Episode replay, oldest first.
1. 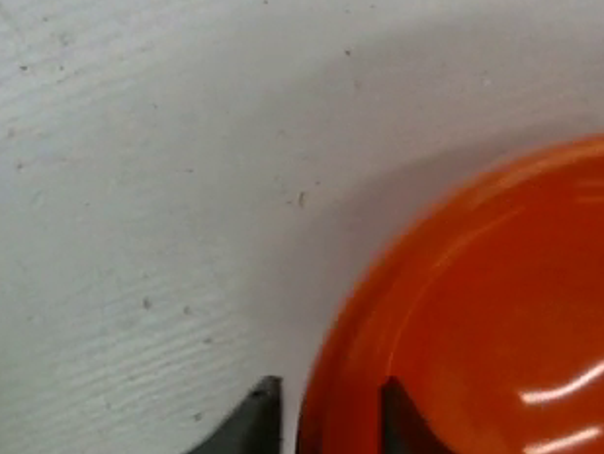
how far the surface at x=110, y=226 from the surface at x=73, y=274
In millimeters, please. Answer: Around 15 mm.
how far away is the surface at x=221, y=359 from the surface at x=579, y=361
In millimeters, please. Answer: Around 81 mm.
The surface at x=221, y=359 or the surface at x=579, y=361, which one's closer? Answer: The surface at x=579, y=361.
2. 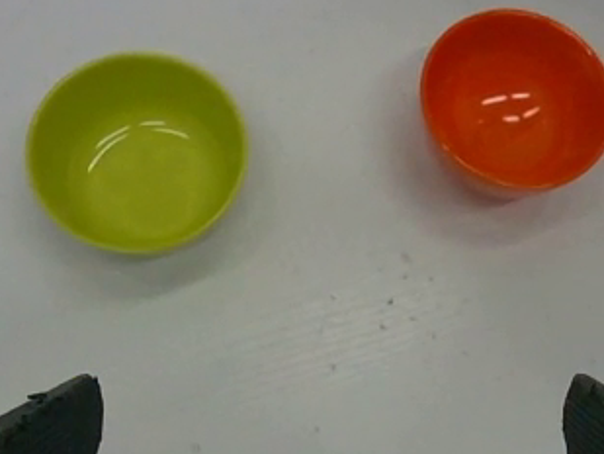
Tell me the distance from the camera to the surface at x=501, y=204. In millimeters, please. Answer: Around 458 mm.
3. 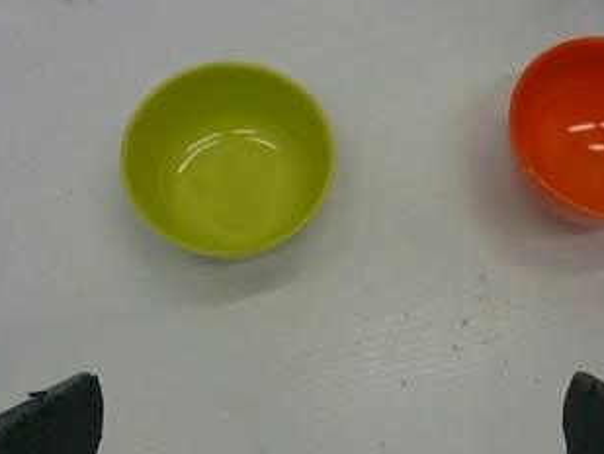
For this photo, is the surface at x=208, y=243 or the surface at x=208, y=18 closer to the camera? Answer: The surface at x=208, y=243.
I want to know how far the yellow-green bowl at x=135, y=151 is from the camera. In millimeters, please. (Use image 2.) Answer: Around 450 mm.
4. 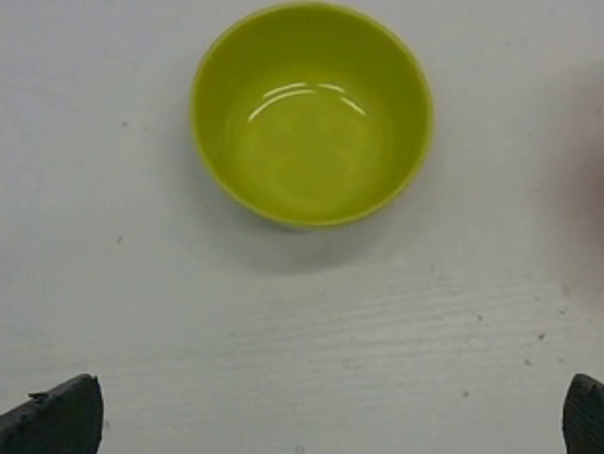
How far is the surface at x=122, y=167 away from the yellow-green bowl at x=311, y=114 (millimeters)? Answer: Around 101 mm.
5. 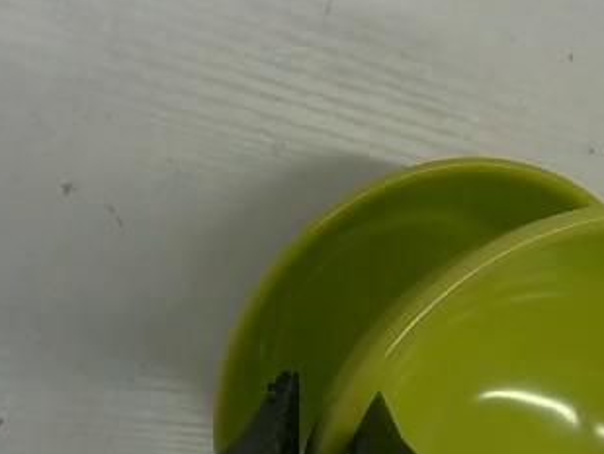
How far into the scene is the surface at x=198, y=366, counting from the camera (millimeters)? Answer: Around 204 mm.
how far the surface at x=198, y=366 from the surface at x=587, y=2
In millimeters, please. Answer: Around 149 mm.
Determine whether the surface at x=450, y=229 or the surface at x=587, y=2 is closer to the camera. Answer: The surface at x=450, y=229.
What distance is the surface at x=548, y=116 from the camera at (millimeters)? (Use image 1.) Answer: Around 161 mm.
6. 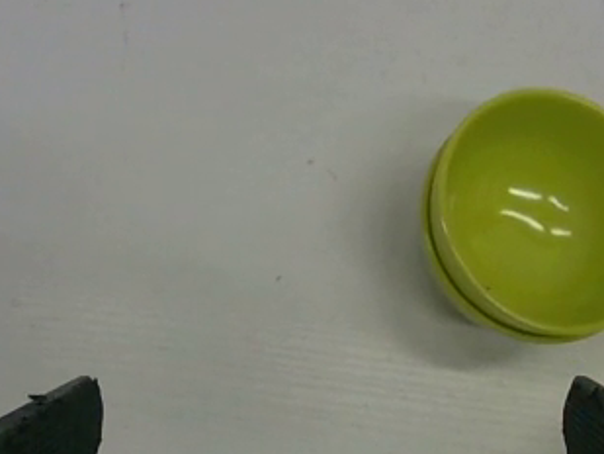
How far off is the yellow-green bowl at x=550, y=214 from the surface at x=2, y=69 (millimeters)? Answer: Around 276 mm.
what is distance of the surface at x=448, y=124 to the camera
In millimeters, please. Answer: Around 404 mm.
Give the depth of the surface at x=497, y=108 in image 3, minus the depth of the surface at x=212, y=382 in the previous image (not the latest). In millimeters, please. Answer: 273 mm.
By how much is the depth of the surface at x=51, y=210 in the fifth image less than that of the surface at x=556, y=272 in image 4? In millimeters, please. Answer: 196 mm.
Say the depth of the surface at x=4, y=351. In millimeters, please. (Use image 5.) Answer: Around 193 mm.
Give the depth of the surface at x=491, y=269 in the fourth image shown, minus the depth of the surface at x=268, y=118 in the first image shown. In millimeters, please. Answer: 223 mm.
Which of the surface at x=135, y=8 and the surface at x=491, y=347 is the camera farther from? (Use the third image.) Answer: The surface at x=135, y=8.
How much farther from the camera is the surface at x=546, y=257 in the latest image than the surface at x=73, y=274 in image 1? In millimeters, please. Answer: 195 mm.
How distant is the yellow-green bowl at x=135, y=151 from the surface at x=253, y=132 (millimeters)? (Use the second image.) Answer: Around 69 mm.
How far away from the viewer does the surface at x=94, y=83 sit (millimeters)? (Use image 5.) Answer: Around 191 mm.
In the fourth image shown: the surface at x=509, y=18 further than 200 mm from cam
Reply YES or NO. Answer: YES.
